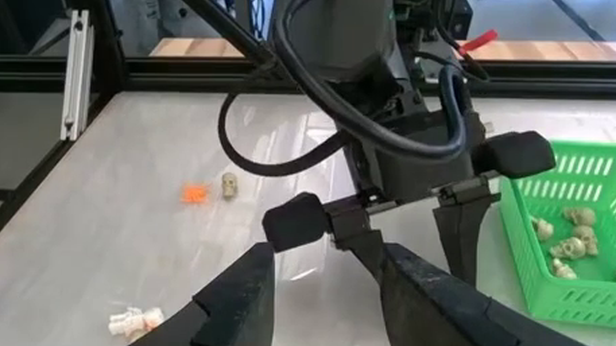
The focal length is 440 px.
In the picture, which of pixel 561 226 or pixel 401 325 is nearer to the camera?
pixel 401 325

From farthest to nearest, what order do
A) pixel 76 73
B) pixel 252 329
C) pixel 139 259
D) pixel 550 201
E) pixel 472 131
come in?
pixel 76 73, pixel 550 201, pixel 139 259, pixel 472 131, pixel 252 329

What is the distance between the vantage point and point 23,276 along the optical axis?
12.86 inches

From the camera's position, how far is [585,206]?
374 millimetres

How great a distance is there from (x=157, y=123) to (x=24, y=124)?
0.731 feet

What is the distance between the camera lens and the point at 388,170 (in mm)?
238

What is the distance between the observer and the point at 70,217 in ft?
1.244

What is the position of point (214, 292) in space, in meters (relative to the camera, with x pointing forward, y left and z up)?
(0.076, 0.016, -0.021)

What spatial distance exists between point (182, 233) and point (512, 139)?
0.844ft

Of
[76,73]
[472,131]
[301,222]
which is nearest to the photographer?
[472,131]

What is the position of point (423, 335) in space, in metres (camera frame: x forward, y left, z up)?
(0.080, -0.021, -0.030)

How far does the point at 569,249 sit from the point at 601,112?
26.0 cm

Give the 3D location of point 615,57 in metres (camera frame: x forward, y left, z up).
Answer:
(0.610, -0.417, 0.157)

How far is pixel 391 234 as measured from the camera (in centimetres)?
35.9

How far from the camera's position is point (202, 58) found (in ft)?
1.982

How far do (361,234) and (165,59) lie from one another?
0.444 metres

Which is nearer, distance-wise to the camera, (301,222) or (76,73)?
(301,222)

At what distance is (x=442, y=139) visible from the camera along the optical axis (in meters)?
0.224

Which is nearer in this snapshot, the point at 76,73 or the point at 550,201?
the point at 550,201

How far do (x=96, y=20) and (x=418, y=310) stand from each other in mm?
548

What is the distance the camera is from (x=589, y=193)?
1.232ft

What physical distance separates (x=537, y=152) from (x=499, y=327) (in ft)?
0.781

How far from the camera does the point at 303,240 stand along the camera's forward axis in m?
0.266
